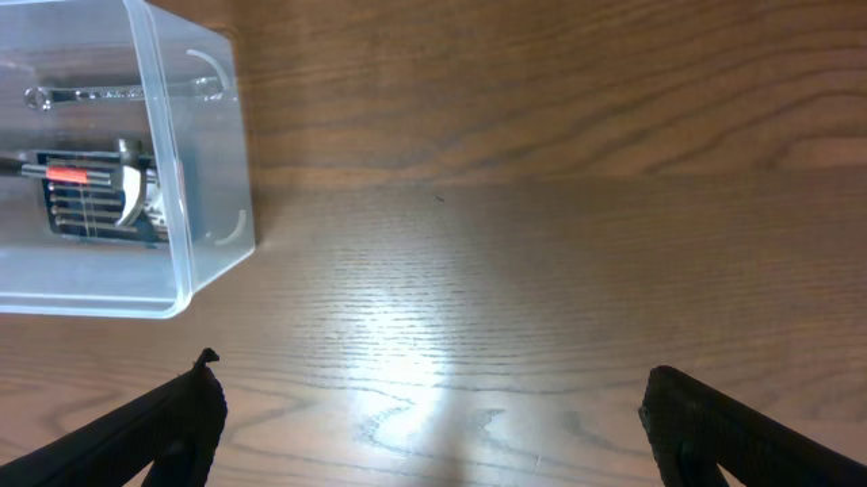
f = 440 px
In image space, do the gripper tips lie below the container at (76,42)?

yes

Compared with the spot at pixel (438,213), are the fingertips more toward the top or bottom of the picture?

bottom

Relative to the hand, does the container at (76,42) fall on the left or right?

left

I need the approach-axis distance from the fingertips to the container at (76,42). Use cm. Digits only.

28.7

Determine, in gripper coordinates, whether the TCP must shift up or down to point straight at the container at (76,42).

up

